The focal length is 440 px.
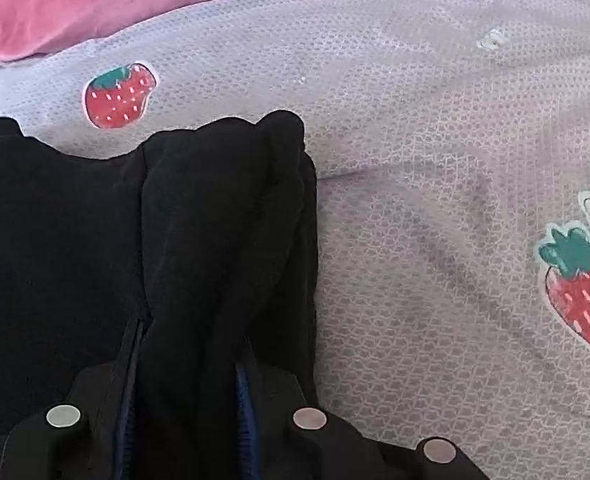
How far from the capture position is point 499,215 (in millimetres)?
177

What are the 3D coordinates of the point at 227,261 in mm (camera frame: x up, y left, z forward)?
(-6, 18, 116)

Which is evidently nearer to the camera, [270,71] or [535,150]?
[535,150]

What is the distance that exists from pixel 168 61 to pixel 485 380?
0.952 feet

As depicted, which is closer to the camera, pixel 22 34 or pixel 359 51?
pixel 359 51

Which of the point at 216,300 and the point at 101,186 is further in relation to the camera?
the point at 101,186

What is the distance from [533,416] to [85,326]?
0.478ft

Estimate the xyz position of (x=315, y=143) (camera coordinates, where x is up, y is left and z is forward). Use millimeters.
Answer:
(48, -11, 217)

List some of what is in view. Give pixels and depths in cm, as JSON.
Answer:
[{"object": "black garment", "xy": [63, 272], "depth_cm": 12.3}, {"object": "sheet", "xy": [507, 186], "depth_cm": 18.6}]

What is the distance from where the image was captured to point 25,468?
0.056m

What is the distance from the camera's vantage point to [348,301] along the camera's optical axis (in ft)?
0.529

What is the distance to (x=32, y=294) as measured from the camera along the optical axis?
11.6 cm

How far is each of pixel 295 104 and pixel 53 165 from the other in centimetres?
13.6

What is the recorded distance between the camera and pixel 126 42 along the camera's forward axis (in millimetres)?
331

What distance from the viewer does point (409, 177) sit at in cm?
19.5

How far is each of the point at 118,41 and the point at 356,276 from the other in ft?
1.023

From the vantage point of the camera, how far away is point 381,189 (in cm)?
19.4

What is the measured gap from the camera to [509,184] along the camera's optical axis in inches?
7.36
